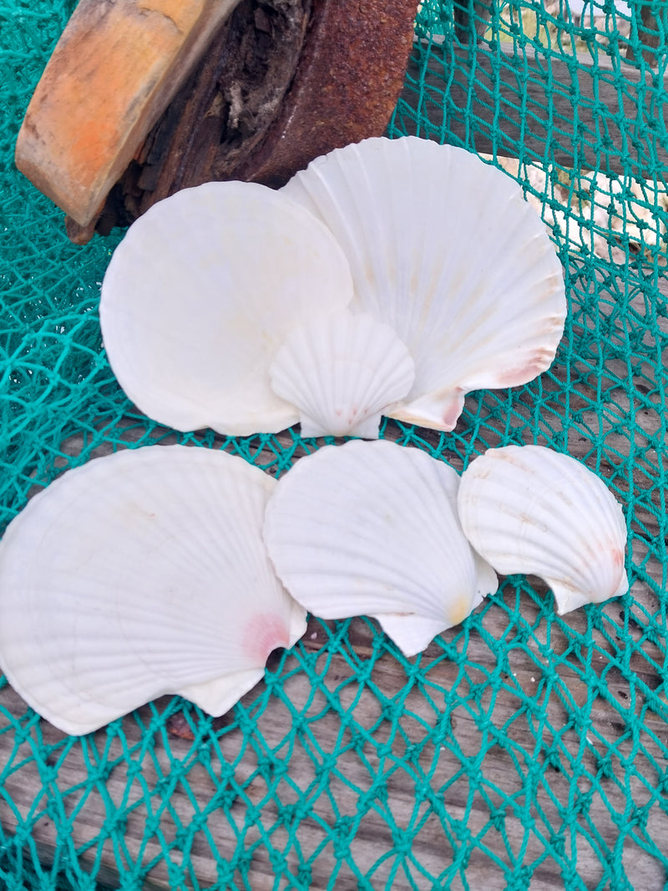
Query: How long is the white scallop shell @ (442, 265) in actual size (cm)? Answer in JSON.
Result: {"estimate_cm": 12.0}
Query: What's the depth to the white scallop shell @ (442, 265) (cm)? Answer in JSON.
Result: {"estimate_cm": 38.1}
